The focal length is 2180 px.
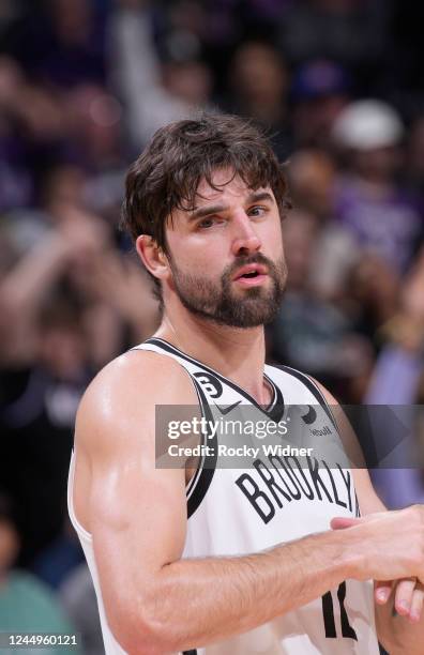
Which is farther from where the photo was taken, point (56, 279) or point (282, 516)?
point (56, 279)

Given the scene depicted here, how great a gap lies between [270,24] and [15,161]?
4743mm

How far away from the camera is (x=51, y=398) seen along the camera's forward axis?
12.1 m

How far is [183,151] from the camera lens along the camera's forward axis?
20.1 ft

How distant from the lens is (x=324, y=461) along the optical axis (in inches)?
246

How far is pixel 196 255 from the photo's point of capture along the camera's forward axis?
19.6 feet

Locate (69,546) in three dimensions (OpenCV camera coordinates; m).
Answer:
(-0.76, 1.16, 11.56)

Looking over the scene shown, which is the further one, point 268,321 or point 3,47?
point 3,47

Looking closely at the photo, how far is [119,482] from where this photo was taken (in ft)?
16.9

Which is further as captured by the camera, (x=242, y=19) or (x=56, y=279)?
(x=242, y=19)

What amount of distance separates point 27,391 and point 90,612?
2.67 m

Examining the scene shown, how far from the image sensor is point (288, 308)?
545 inches

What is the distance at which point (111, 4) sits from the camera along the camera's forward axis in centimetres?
1827

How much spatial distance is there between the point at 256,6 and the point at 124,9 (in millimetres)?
2205

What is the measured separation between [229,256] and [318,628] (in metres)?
1.03

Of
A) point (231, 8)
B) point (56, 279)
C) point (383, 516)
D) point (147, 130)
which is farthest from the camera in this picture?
point (231, 8)

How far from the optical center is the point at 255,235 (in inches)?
234

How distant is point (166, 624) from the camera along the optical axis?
4.93 metres

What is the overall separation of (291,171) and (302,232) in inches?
49.1

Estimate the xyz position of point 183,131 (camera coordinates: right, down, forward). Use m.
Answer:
(-0.08, -0.57, 6.32)

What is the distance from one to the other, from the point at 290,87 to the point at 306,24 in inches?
67.4

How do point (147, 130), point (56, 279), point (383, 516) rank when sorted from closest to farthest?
point (383, 516)
point (56, 279)
point (147, 130)

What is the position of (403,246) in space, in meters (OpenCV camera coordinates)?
(1.40, -0.59, 15.96)
